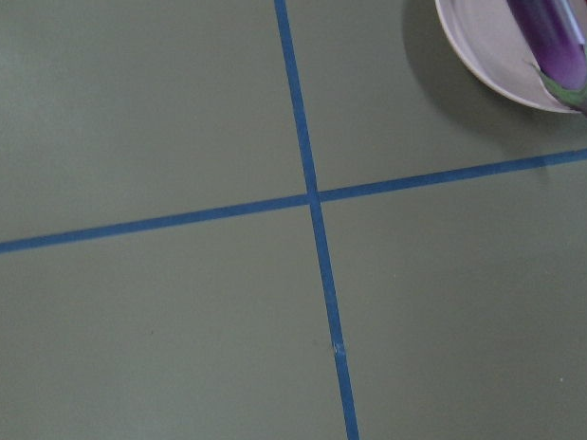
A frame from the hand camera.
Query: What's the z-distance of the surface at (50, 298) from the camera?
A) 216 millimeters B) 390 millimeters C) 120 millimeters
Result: B) 390 millimeters
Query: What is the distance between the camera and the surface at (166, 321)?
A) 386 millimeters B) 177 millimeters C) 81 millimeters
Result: A) 386 millimeters
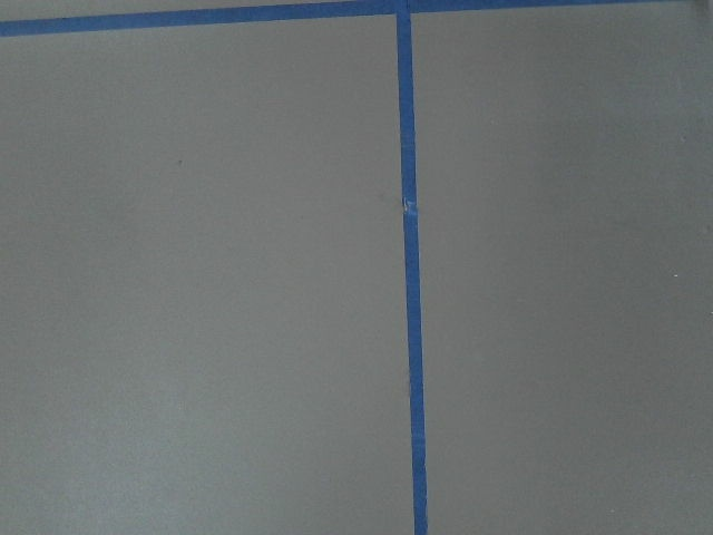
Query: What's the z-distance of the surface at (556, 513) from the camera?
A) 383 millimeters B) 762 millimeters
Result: A) 383 millimeters
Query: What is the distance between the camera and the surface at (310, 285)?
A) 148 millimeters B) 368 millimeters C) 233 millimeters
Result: B) 368 millimeters
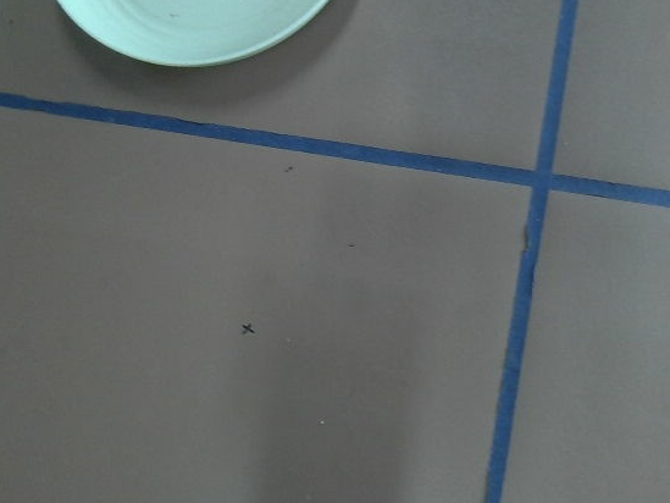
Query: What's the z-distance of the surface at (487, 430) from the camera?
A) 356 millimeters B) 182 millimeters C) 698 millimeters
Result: A) 356 millimeters
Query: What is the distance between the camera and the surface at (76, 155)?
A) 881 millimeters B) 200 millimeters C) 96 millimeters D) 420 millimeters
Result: D) 420 millimeters
